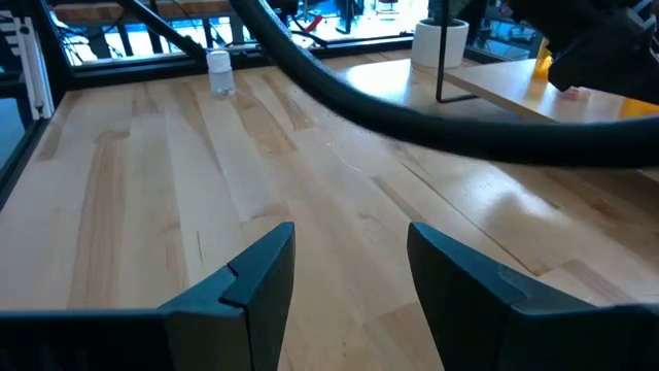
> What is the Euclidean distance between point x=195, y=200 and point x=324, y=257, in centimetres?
Around 13.9 centimetres, point to point.
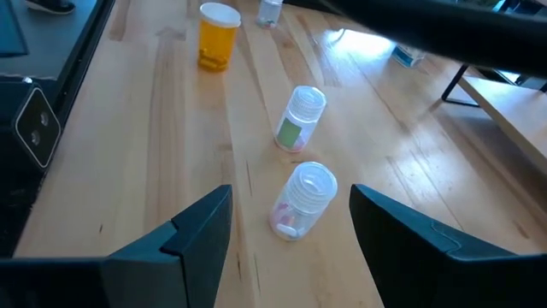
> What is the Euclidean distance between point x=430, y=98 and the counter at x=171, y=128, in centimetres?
Around 42.3 centimetres, point to point.
